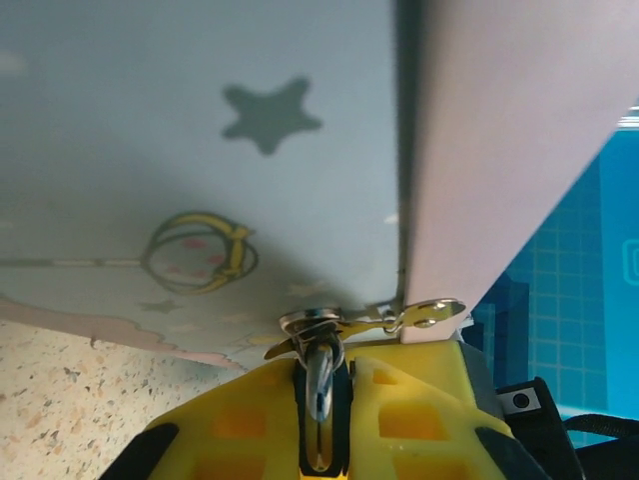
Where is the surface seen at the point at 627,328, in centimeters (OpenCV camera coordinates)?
(48.3, 13.9, 60.2)

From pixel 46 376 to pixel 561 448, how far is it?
0.162m

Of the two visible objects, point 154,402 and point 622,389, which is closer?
point 154,402

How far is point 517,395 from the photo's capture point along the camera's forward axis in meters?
0.154

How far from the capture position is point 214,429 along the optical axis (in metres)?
0.066

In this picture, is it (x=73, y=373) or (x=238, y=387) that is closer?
(x=238, y=387)

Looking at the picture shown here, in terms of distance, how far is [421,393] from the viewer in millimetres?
72

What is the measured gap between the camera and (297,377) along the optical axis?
0.263 ft

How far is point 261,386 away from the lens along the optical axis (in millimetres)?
76

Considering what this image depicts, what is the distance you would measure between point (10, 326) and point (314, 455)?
0.081m

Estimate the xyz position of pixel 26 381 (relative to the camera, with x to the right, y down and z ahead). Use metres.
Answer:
(-0.075, 0.037, 0.099)

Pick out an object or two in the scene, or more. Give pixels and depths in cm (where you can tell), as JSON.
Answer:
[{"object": "small padlock", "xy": [319, 395], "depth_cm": 6.7}, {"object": "thin silvery-brass key", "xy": [431, 313]}]

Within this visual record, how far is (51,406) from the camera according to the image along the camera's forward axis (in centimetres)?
10.7

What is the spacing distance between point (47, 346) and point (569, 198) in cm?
76.9

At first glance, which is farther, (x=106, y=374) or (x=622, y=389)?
(x=622, y=389)

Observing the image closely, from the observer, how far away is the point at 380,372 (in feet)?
0.270

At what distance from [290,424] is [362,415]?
12 millimetres

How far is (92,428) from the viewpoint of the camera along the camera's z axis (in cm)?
12.2
